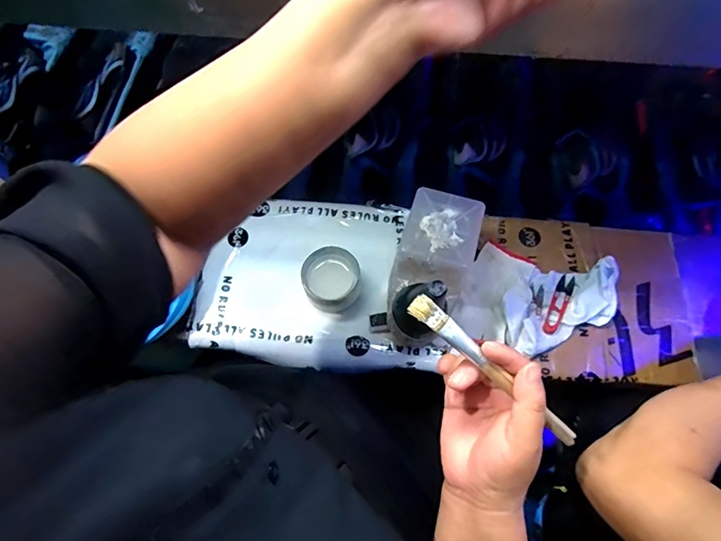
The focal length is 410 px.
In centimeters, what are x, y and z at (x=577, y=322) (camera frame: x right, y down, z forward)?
(30.4, 7.3, 58.4)

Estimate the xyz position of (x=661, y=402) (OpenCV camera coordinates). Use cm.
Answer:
(32.0, 14.0, 44.3)

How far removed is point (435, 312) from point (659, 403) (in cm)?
32.7

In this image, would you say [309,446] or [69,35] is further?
[69,35]

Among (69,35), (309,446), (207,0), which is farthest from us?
(69,35)

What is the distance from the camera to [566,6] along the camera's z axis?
1.053 ft

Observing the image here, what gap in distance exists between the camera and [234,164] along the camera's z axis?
0.256m

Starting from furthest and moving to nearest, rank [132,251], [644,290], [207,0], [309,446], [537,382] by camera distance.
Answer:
[644,290], [207,0], [309,446], [537,382], [132,251]

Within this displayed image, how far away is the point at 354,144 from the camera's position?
2.373 feet

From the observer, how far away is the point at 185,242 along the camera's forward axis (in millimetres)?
286

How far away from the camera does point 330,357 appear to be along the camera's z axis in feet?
1.927

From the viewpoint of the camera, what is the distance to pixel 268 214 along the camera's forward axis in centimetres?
66.3

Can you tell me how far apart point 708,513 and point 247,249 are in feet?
1.971

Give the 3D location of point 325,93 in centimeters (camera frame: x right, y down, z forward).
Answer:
(-2.0, -10.2, 23.7)

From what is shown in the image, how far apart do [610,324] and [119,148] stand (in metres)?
0.640

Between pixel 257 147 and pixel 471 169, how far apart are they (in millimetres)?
533

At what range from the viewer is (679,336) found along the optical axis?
1.981 ft

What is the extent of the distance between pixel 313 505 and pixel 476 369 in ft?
0.470

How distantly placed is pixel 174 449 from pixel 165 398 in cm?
4.1

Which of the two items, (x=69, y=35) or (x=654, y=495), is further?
(x=69, y=35)

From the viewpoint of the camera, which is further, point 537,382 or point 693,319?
point 693,319

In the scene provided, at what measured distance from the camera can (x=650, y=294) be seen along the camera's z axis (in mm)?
629

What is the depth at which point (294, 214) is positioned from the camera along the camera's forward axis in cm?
66.1
